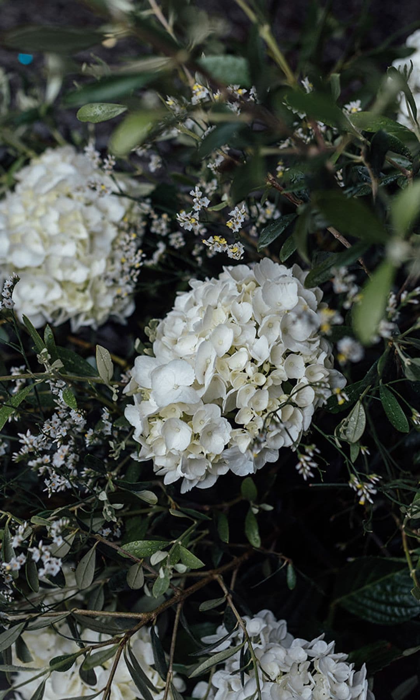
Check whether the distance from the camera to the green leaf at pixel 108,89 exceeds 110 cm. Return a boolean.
False
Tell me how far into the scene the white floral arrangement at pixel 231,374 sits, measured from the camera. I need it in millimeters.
635 mm.
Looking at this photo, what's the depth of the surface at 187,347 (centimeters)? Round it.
65 cm.
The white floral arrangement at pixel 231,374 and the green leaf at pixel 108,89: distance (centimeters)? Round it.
23 cm.
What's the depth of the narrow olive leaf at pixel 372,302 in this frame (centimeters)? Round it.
46 cm.
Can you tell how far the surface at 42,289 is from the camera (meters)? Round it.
0.88 m.
